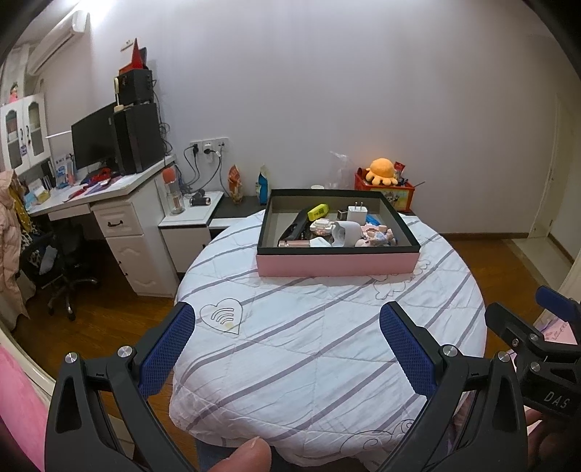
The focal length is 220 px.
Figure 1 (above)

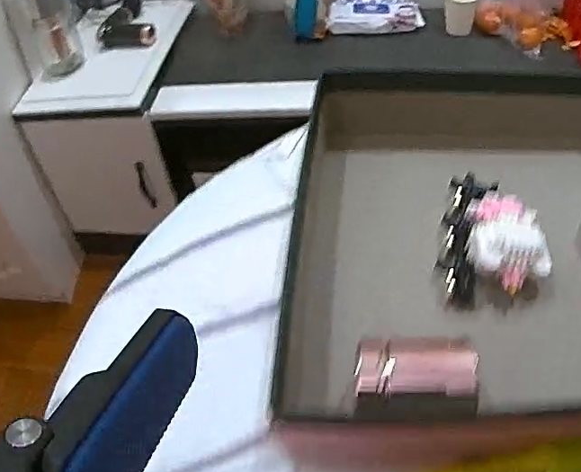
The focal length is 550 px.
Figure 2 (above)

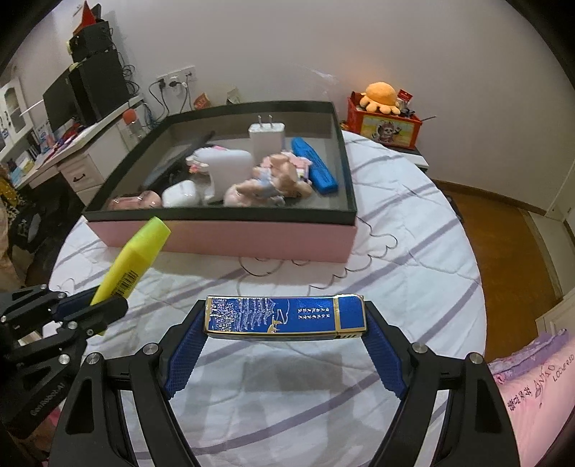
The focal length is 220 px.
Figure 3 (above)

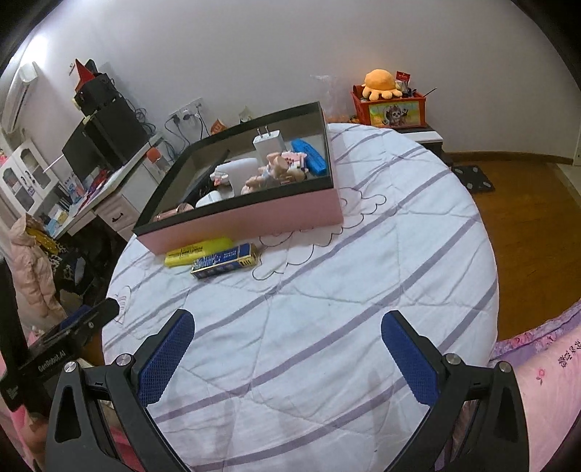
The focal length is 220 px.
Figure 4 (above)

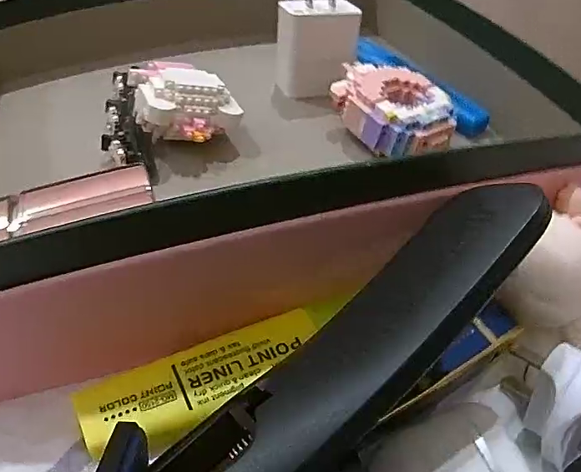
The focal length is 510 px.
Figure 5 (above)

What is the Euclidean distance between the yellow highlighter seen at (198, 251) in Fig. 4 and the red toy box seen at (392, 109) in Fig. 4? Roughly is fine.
~1.00 meters

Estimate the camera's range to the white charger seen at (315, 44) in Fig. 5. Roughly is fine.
~0.25 meters

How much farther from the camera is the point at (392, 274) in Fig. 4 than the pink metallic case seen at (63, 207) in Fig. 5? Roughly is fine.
0.04 meters

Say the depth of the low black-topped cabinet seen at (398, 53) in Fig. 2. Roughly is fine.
~1.01 meters

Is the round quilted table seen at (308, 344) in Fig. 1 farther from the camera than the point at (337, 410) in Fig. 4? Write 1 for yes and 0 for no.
1

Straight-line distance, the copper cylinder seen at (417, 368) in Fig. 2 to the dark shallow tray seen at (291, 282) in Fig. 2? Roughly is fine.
~0.07 meters

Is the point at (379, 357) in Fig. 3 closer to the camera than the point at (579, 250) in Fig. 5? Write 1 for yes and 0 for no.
1

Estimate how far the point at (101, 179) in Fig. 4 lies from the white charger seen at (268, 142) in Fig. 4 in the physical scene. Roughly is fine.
~1.39 meters

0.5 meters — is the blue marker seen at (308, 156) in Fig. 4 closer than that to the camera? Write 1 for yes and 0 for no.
1

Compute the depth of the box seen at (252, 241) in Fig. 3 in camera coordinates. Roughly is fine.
~0.17 meters

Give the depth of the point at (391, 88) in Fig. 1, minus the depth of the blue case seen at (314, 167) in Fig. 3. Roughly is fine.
0.77 meters

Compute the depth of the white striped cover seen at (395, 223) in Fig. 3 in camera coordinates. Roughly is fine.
~0.20 meters

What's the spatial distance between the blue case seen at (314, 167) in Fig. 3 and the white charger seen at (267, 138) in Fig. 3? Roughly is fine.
~0.07 meters

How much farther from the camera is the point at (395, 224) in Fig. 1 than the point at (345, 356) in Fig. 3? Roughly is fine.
0.30 meters

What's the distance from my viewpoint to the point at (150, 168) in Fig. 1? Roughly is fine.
~1.01 meters

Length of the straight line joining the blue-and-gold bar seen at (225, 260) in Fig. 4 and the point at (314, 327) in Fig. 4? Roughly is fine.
~0.12 meters

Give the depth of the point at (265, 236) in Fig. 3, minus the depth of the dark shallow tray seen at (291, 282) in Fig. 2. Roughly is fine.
-0.10 meters

